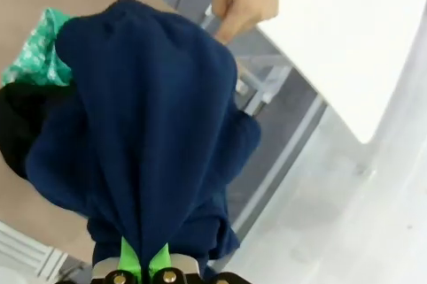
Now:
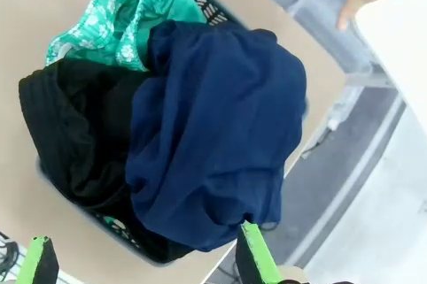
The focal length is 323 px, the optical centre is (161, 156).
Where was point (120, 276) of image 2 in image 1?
[71, 234]
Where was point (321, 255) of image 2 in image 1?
[265, 216]
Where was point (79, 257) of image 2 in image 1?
[39, 222]
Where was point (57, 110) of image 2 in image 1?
[12, 118]
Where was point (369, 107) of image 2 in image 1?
[304, 79]
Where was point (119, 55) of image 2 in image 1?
[48, 76]
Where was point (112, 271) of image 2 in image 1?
[64, 231]
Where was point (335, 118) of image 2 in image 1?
[268, 92]
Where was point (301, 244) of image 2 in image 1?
[247, 208]
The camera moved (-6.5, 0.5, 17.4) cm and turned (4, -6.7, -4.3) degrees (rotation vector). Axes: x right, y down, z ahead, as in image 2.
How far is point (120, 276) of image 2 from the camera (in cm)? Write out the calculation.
Match in image 1: (71, 234)
Lens distortion: too large to triangulate
Depth by eye: about 54.0 cm
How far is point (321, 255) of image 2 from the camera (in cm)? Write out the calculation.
Match in image 1: (265, 216)
Lens distortion: too large to triangulate
Depth by eye: about 150.0 cm
